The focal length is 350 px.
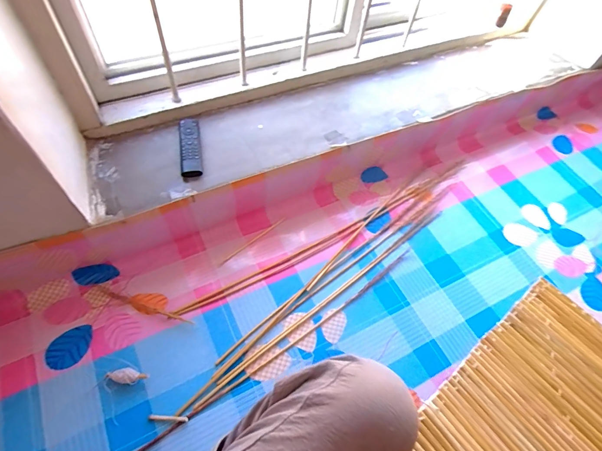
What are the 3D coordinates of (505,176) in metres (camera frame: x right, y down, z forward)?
(0.582, -0.140, 0.983)

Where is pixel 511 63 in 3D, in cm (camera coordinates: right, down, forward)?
(62.0, -47.7, 101.8)

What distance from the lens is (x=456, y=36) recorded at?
40.17 inches

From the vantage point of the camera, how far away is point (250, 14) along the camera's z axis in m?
0.717

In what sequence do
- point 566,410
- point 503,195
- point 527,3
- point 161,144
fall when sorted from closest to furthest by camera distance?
point 566,410 → point 161,144 → point 503,195 → point 527,3

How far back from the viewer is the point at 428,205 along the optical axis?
0.910 m

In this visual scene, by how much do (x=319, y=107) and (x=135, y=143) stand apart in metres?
0.437

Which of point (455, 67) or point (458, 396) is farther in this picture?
point (455, 67)

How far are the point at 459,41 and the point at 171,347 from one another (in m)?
1.136

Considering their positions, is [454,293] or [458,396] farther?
[454,293]

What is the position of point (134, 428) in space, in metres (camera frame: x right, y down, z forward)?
(-0.301, 0.367, 0.624)

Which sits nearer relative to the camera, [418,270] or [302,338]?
[302,338]

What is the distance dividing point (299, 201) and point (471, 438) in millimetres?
599

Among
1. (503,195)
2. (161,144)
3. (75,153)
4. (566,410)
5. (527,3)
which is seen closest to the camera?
(566,410)

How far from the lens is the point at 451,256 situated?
2.749 ft

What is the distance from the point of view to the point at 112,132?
755mm

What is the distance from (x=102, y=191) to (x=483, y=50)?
1.109m

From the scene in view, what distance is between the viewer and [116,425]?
2.041 feet

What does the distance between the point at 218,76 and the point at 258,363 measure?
25.26 inches

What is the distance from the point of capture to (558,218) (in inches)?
36.02

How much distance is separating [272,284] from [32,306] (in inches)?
19.65

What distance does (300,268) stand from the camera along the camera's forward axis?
31.32 inches

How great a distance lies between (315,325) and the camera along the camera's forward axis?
2.402 feet
